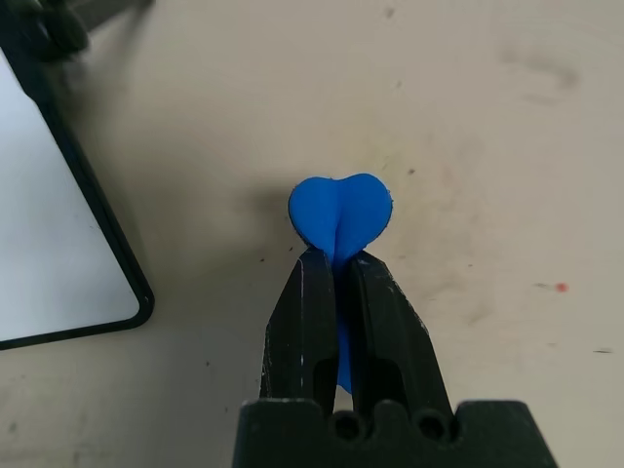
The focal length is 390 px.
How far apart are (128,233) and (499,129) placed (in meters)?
0.157

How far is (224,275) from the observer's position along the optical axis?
154 mm

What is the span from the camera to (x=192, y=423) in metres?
0.145

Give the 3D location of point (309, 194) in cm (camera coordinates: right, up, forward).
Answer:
(0.1, 1.2, 11.8)

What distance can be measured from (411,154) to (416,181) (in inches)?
0.45

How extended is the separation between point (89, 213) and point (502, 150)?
0.156 metres

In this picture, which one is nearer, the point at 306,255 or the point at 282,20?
the point at 306,255

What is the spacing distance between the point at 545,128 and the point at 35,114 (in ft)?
0.588

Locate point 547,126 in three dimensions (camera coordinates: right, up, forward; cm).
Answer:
(9.1, 4.1, 14.2)

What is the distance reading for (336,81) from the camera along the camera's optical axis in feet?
0.527

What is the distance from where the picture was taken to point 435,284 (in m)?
0.141

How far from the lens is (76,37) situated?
0.115 meters

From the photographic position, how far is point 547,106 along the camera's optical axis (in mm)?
144

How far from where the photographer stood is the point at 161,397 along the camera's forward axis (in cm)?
15.0

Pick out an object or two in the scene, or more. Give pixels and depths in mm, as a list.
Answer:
- eraser [339, 212]: 117 mm

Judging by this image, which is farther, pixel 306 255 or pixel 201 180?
pixel 201 180

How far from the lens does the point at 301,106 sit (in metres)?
0.161
